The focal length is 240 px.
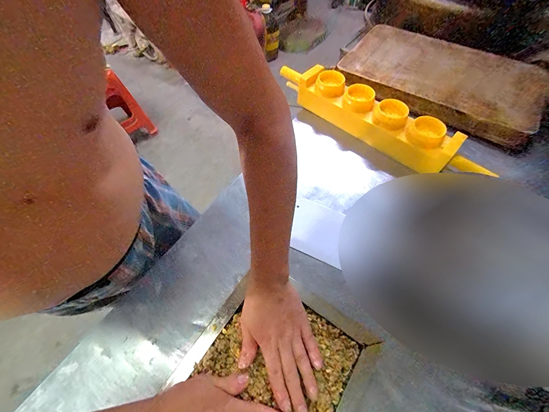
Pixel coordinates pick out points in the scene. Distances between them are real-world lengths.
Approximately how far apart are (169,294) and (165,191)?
0.231 metres

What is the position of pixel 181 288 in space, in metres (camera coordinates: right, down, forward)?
(-0.182, 0.161, 0.480)

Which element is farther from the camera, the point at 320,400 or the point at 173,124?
the point at 173,124

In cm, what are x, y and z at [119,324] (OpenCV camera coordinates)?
(-29.0, 22.1, 45.8)

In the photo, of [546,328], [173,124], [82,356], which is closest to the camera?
[546,328]

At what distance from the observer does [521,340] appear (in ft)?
1.133

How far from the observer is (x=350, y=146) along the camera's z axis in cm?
73.5

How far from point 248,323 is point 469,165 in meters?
0.601

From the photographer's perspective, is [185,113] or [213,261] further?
[185,113]

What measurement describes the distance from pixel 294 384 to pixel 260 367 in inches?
2.15

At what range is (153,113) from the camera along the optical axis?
6.146ft

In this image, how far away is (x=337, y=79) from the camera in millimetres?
671

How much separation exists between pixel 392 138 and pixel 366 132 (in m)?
0.070

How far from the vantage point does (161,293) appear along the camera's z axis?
0.477 metres

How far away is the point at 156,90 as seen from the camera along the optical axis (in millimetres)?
1866

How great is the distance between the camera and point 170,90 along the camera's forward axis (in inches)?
74.49

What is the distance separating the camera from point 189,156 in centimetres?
192.7

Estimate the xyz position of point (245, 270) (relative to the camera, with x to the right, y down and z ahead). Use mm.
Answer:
(-60, 132, 504)

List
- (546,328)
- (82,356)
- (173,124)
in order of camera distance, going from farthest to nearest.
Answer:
(173,124), (82,356), (546,328)

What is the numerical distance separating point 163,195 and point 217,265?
20.5cm

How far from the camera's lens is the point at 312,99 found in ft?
2.306

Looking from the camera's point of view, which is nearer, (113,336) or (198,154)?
(113,336)

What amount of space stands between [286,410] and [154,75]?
2.187m
